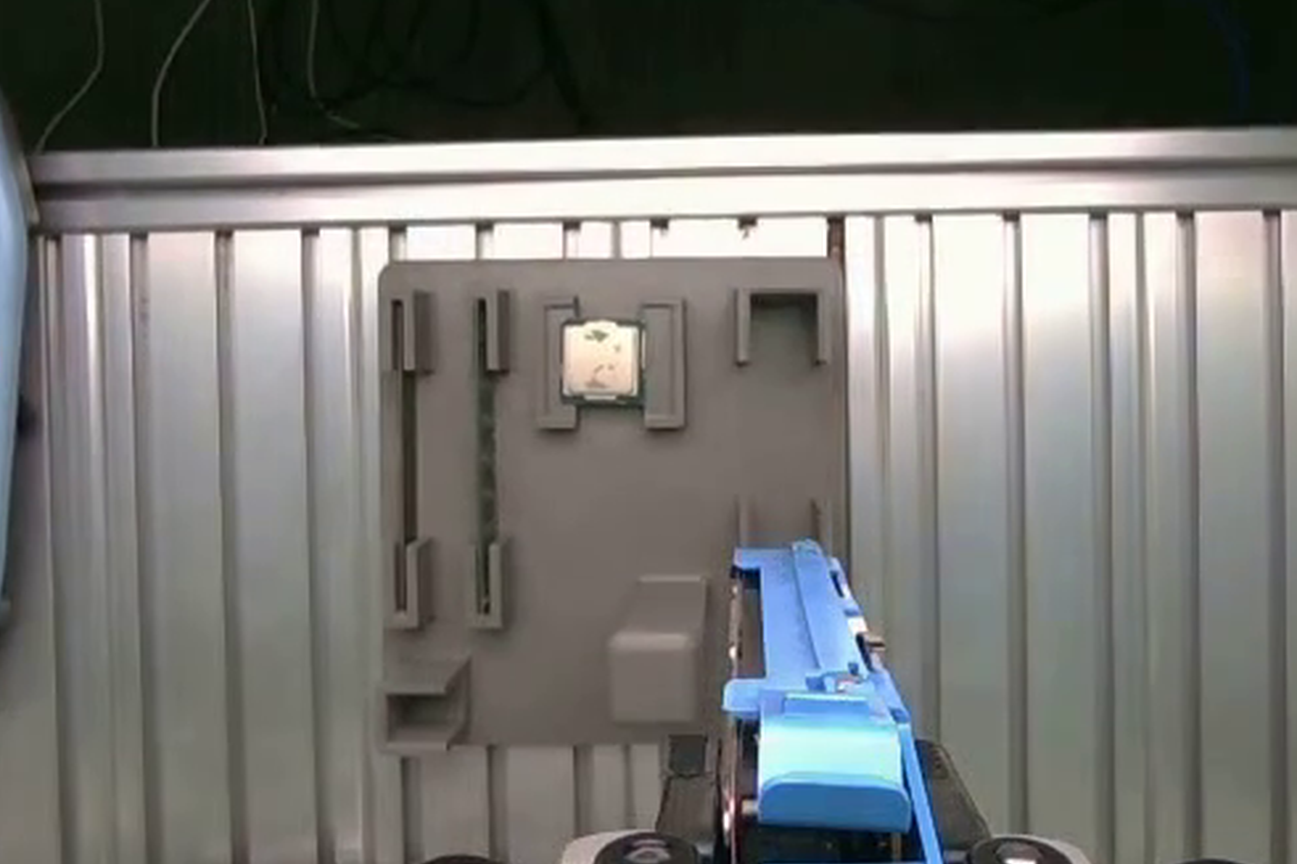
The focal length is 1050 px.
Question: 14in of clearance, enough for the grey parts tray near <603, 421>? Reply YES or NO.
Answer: YES

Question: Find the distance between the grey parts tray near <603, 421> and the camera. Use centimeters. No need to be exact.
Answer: The camera sees the grey parts tray near <603, 421> at a depth of 46cm.

